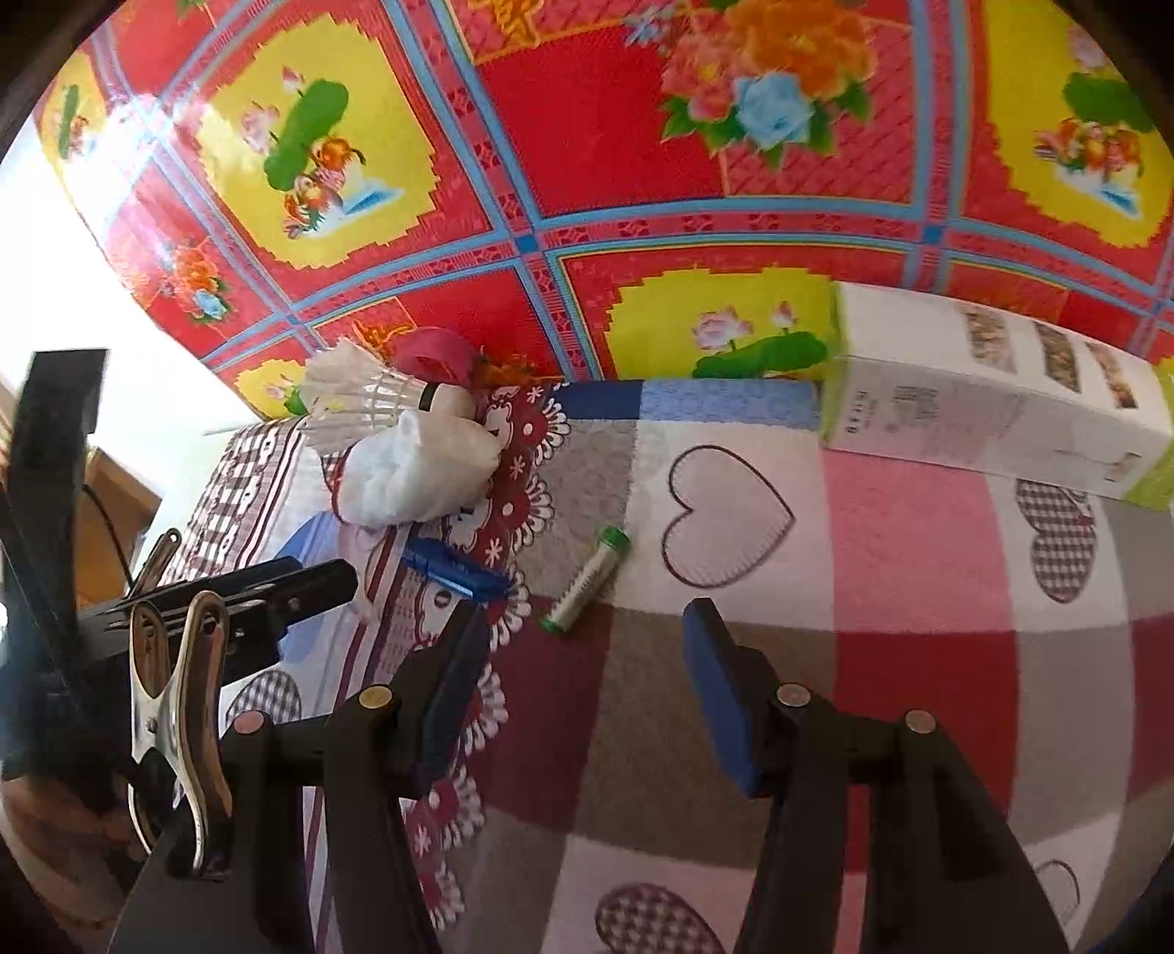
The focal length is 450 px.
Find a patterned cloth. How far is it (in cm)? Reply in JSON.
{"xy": [918, 558], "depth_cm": 12.3}
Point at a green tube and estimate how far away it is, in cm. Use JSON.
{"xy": [585, 580], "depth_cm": 15.2}
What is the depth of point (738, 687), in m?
0.080
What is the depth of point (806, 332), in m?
0.155
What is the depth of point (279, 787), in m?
0.054
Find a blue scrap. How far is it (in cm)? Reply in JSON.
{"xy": [456, 573], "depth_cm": 16.5}
